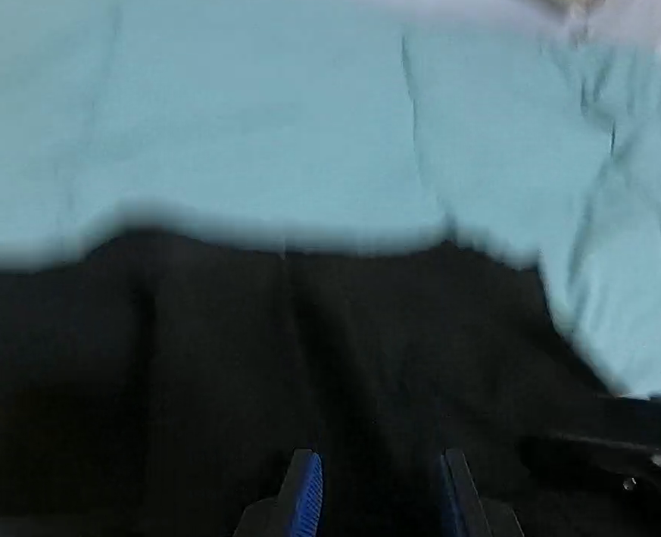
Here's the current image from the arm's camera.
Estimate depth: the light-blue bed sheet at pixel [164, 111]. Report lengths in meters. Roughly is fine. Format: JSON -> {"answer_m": 0.41}
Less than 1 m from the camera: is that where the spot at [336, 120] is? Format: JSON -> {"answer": true}
